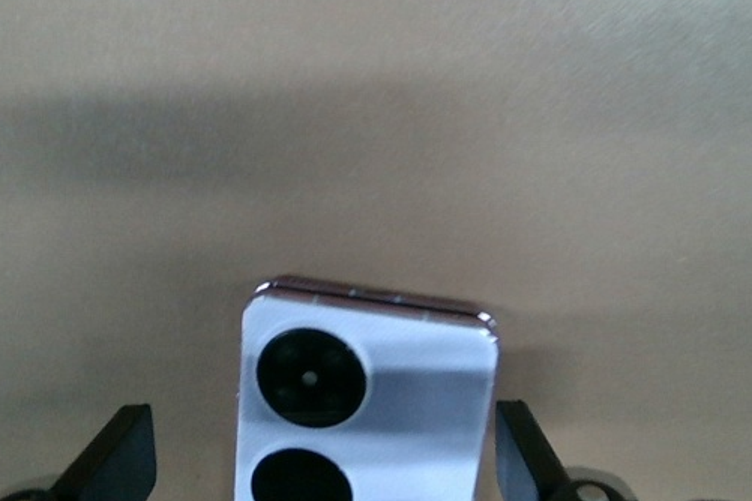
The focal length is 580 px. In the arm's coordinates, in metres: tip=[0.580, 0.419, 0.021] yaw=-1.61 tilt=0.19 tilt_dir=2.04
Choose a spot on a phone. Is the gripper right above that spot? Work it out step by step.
Phone: at (363, 432)
Going straight down, the gripper lands at: (328, 406)
Gap right in the image ~ 0.010 m
Gap up in the image ~ -0.009 m
Image right, in the arm's axes = (cos(yaw), sin(yaw)) = (cos(-1.61), sin(-1.61)) = (-0.039, -0.999)
Image up, in the arm's axes = (-sin(yaw), cos(yaw)) = (0.999, -0.039)
Move = gap right * image right + gap up * image up = 0.010 * (-0.039, -0.999) + (-0.009) * (0.999, -0.039) = (-0.009, -0.010) m
Goal = tip + move = (0.580, 0.419) + (-0.009, -0.010) = (0.571, 0.409) m
Distance to move = sqrt((-0.009)**2 + (-0.010)**2) = 0.013 m
Lined up (within 0.02 m)? 0.013 < 0.02, so yes
